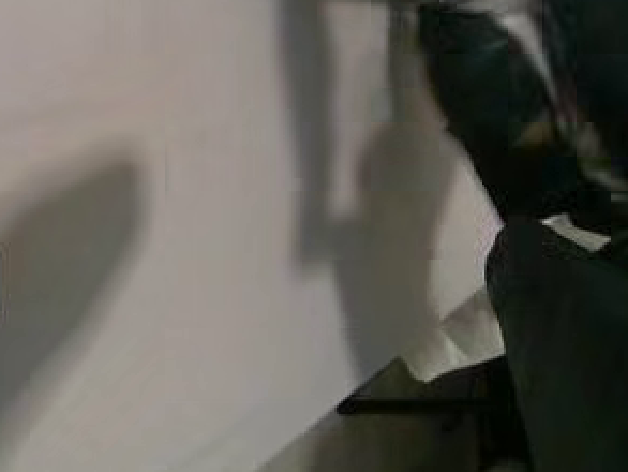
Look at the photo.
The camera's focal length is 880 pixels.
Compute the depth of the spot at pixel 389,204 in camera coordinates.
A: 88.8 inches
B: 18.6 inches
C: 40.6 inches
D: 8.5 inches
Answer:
D
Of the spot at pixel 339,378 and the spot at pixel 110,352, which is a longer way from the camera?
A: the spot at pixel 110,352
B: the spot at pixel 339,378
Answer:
B
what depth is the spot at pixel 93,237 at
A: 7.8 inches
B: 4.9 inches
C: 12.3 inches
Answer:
B
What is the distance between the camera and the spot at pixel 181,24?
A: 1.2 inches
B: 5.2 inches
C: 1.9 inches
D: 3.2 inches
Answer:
B
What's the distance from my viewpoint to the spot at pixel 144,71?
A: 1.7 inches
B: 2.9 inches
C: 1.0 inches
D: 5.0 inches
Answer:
D
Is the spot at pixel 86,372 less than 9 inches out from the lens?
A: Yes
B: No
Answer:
A
